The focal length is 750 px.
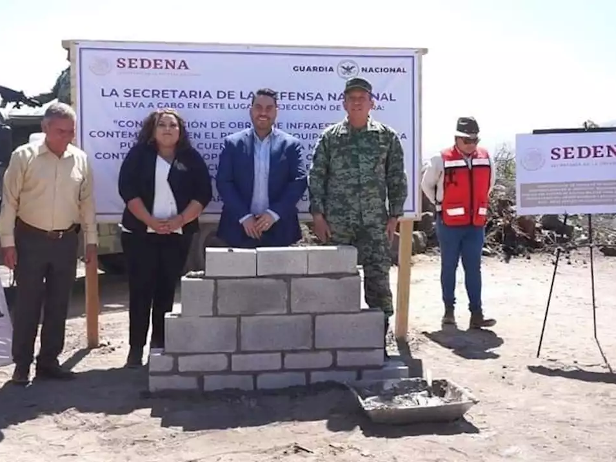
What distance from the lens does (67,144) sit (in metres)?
4.58

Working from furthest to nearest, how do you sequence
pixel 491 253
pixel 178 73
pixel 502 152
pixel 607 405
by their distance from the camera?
pixel 502 152, pixel 491 253, pixel 178 73, pixel 607 405

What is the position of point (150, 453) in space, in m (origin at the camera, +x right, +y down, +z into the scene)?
(-0.76, 1.07, 3.58)

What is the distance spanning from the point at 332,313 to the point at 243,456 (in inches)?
47.7

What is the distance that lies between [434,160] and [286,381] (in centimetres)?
266

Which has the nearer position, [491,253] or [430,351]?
[430,351]

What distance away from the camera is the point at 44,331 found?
476 cm

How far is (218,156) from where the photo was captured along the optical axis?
5.47 metres

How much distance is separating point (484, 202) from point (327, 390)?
8.18 ft

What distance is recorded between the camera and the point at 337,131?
4.91 meters

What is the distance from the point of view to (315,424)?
3949 mm

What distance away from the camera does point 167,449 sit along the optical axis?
143 inches

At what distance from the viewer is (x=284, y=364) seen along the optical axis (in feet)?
14.8

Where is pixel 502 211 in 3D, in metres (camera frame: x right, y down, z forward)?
(3.04, -0.31, 11.90)

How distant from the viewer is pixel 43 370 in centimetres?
482

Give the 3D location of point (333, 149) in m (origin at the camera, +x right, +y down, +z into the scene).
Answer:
(0.16, -0.53, 4.89)

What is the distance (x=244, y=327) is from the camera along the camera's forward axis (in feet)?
14.5

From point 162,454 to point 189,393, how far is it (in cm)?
85

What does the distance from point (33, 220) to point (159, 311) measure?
104 centimetres

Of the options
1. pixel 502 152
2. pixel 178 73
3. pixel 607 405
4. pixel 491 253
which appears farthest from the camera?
pixel 502 152

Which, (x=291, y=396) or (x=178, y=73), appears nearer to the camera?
(x=291, y=396)

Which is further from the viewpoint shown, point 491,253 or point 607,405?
point 491,253

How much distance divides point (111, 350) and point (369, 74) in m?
2.85
